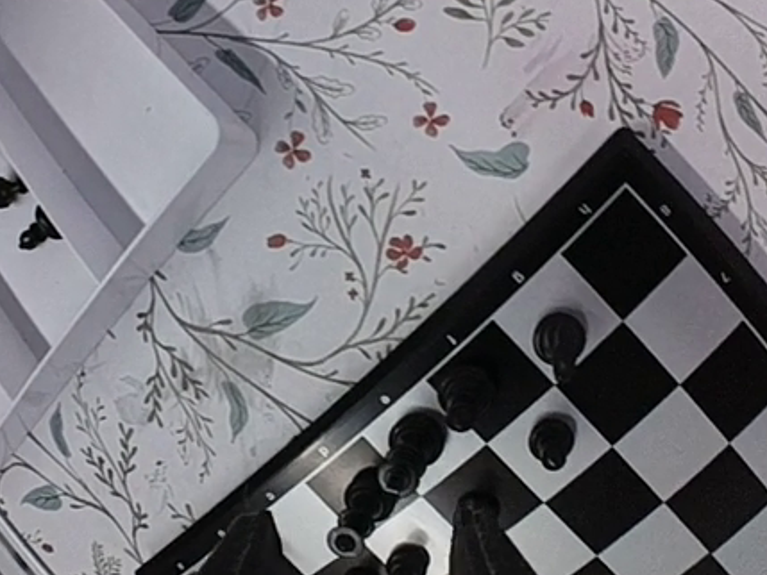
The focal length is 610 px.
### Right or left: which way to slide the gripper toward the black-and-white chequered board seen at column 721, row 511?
right

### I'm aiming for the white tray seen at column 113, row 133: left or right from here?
left

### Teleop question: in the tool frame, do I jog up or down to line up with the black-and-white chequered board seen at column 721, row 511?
down

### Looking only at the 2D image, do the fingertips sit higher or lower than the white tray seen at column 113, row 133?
lower

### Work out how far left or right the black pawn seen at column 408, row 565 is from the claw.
right: 2.0cm

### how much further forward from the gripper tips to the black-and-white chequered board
approximately 5.4cm

